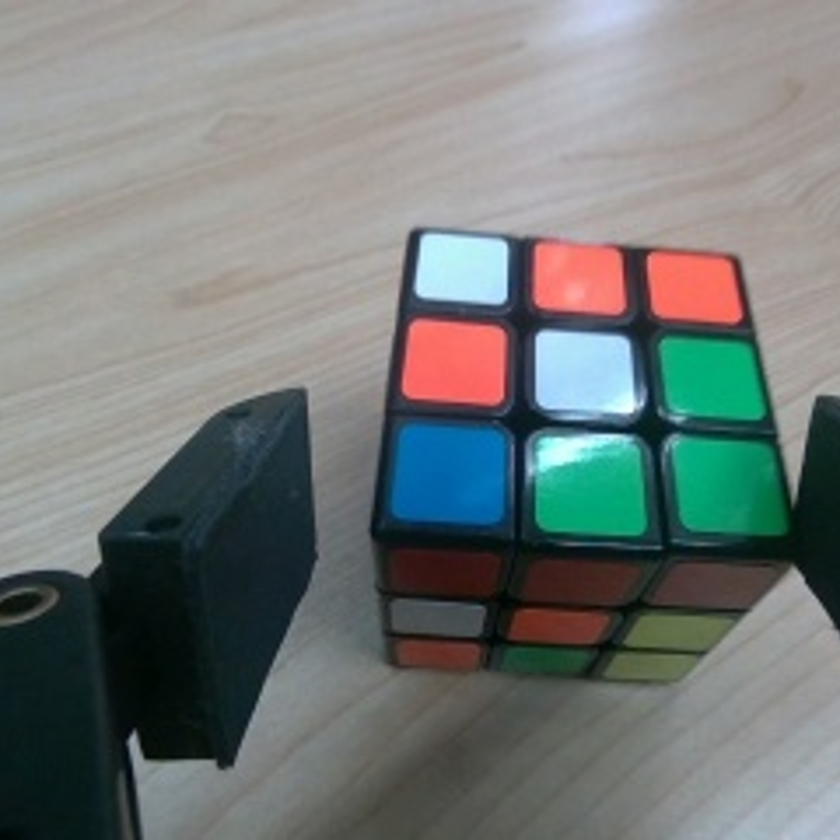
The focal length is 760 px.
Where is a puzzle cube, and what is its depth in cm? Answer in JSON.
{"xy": [561, 449], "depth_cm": 10.2}
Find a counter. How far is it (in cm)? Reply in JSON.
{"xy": [8, 211], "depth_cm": 19.6}
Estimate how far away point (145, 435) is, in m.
0.16
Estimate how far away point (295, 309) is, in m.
0.18
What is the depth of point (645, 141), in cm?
23.4
